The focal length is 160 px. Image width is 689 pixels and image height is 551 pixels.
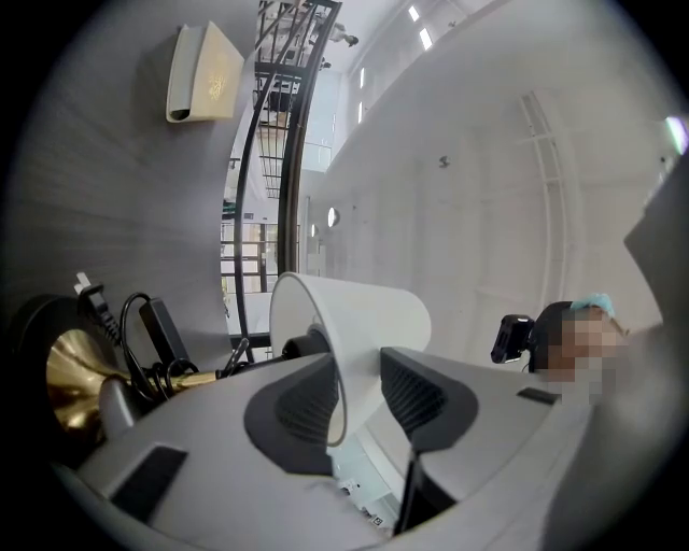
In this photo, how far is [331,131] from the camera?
407.2 cm

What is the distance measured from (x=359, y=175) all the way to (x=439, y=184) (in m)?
2.459

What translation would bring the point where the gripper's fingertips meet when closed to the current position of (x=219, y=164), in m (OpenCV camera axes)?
(-0.408, -0.382, 0.245)

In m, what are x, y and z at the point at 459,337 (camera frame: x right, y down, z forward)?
(1.881, 1.141, 2.424)

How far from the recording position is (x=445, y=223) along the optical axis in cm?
267.4

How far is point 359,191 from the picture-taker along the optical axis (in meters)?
5.160

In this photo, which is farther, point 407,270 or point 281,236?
point 407,270

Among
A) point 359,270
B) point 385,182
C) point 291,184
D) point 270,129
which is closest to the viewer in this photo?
point 291,184

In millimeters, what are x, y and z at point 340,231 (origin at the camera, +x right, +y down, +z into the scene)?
(-444, -1690, 6637)

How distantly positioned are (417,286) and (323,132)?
5150 mm

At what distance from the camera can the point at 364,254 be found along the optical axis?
5.263 metres

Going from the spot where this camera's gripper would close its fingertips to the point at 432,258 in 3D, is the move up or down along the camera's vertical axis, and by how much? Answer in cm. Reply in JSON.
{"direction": "up", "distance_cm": 31.9}

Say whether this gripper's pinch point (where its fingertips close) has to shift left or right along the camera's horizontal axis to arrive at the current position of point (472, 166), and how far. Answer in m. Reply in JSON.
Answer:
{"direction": "right", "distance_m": 1.981}

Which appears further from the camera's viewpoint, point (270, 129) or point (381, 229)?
point (381, 229)

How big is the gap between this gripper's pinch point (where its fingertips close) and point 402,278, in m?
3.874

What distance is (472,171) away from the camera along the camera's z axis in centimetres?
204.5

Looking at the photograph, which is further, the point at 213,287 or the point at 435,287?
the point at 435,287

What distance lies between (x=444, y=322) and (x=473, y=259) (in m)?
1.258

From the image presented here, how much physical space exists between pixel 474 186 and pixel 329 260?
5.653 m

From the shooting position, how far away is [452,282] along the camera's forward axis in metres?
2.594

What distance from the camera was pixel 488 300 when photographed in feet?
6.568

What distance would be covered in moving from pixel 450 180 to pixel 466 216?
783mm

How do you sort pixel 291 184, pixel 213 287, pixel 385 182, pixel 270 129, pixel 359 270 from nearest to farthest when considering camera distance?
pixel 213 287, pixel 291 184, pixel 270 129, pixel 385 182, pixel 359 270

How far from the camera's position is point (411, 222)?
3.427 m

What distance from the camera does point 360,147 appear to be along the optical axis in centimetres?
313.7

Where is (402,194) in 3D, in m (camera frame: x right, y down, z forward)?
(1.226, -1.896, 3.620)

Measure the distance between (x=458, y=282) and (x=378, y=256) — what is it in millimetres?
2476
